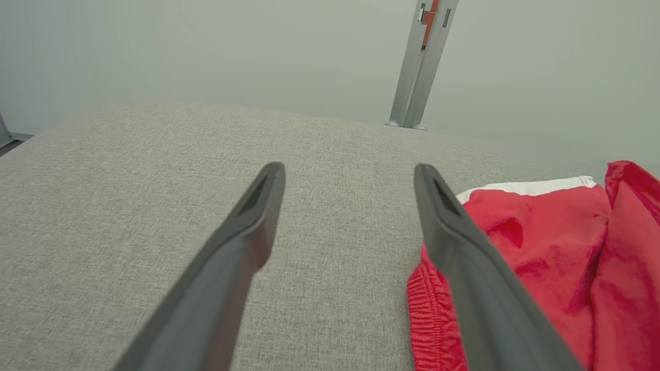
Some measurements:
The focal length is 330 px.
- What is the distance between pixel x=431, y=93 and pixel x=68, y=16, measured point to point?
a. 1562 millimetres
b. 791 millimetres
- b
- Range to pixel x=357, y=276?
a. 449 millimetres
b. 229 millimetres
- b
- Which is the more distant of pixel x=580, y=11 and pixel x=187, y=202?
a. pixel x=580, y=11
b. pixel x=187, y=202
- a
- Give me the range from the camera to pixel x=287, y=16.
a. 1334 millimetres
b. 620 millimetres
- b
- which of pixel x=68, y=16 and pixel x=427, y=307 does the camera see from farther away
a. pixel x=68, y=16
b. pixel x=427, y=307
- a
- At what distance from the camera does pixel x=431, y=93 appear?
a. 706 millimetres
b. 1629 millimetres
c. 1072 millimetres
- a
